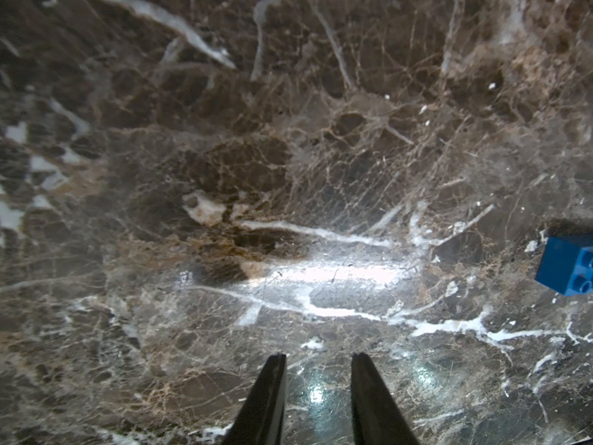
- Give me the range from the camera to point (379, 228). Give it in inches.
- It's roughly 5.2 inches from the lens.
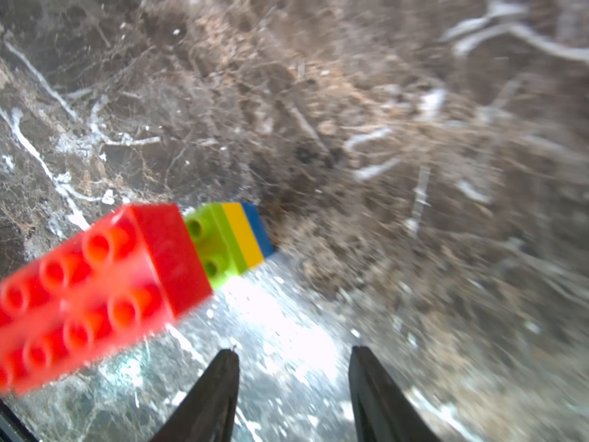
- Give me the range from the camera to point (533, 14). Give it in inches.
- It's roughly 4.6 inches from the lens.
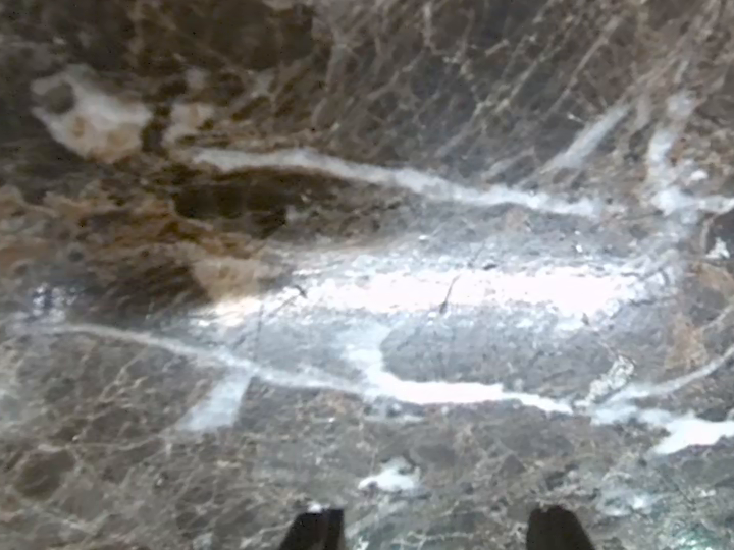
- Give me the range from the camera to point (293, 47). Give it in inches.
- It's roughly 4.5 inches from the lens.
